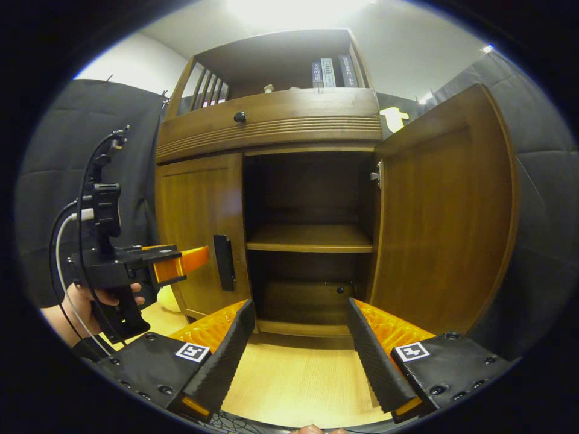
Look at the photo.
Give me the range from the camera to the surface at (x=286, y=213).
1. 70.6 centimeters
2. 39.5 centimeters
1. 70.6 centimeters
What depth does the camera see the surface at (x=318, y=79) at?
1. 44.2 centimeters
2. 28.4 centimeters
1. 44.2 centimeters
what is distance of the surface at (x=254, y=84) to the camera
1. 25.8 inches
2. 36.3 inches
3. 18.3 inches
1. 25.8 inches
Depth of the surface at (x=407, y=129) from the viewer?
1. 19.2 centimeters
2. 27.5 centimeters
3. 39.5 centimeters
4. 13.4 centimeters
1. 19.2 centimeters
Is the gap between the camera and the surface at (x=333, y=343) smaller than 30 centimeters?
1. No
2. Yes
1. No
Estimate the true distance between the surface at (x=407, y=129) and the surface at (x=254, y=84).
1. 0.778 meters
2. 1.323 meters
1. 0.778 meters
